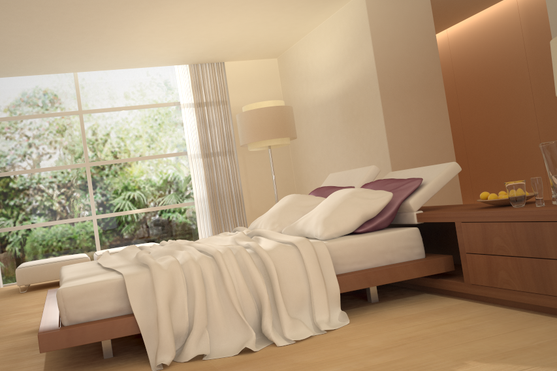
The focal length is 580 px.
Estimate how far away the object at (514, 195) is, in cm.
318.3
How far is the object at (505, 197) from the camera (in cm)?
344.2
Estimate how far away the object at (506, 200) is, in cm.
342.7
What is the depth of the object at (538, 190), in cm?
303.3
